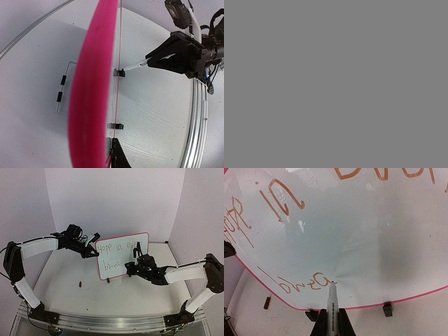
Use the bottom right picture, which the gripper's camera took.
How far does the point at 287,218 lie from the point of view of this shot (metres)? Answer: ~0.103 m
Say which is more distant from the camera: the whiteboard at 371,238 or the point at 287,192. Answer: the whiteboard at 371,238
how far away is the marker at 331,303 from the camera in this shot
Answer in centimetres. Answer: ~10.1 cm
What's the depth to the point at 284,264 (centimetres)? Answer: ~14.7 cm
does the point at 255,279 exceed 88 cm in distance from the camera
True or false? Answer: false
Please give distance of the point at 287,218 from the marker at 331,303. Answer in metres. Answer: ~0.086 m
